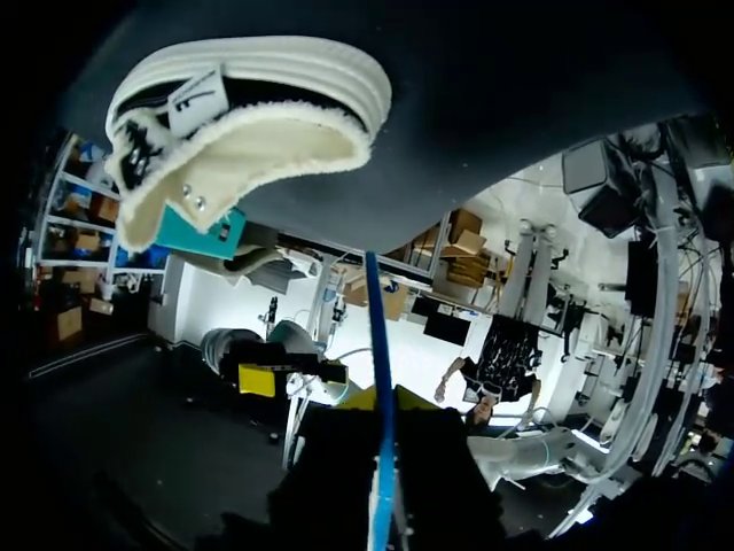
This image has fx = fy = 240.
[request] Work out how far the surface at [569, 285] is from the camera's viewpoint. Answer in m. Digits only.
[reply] 2.45
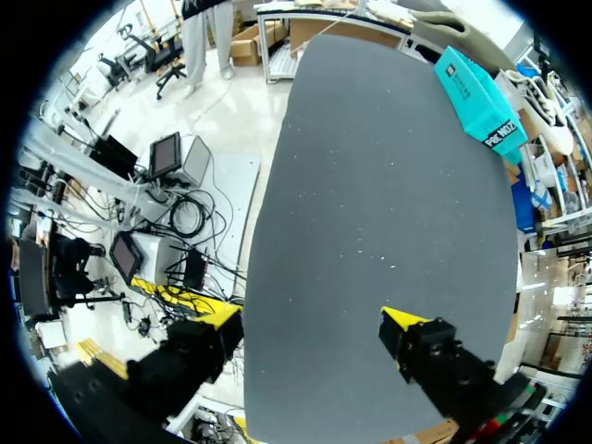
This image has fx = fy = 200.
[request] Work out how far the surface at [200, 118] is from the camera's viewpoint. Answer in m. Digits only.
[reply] 1.13
